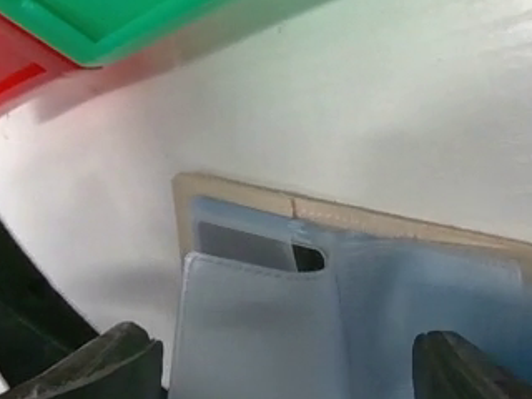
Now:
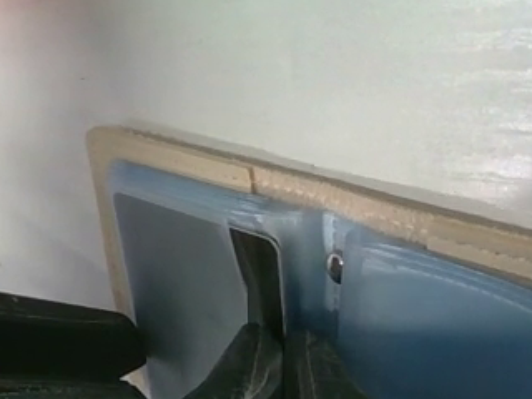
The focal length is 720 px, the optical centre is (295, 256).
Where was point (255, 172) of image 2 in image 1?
[296, 202]
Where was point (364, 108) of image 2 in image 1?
[372, 151]
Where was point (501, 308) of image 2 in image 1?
[479, 288]
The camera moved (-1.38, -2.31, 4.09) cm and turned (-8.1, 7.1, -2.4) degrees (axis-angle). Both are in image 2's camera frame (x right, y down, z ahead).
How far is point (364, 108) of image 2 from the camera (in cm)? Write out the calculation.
Match in image 1: (372, 151)
Lens distortion: small
Without the rotation = (372, 151) rotated by (8.1, -7.1, 2.4) degrees = (290, 47)
Parallax in x = 290 - 364 = -74 px
Pixels from centre = 290 - 295 = -5 px
Depth = (focal length * move right - pixels from centre * move ahead) / parallax = (720 * (-1.38) - (-5) * 4.09) / (-74) = (-993.6 - (-20.45)) / (-74) = -973.15 / (-74) = 13.2 cm
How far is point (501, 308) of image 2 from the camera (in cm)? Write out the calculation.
Match in image 1: (479, 288)
Lens distortion: small
Without the rotation = (479, 288) rotated by (8.1, -7.1, 2.4) degrees = (387, 192)
Parallax in y = 192 - 308 = -116 px
Pixels from centre = 192 - 256 = -64 px
Depth = (focal length * move down - pixels from centre * move ahead) / parallax = (720 * (-2.31) - (-64) * 4.09) / (-116) = (-1663.2 - (-261.76)) / (-116) = -1401.44 / (-116) = 12.1 cm
